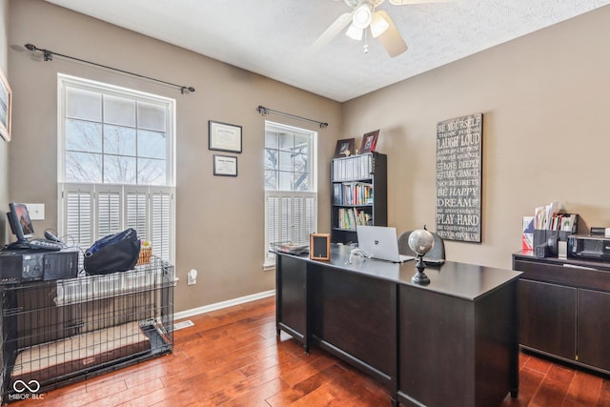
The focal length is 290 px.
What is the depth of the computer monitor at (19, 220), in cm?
192.7
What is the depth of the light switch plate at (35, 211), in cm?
229.3
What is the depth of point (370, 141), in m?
3.932
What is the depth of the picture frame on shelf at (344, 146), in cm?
427.7
